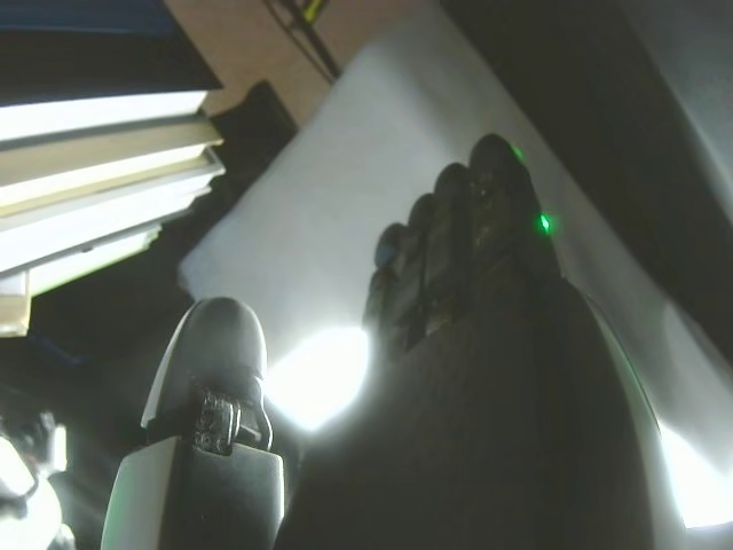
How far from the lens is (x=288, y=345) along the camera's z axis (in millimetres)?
556

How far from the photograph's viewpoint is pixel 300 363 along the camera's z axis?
564 mm

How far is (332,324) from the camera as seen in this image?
1.699 ft
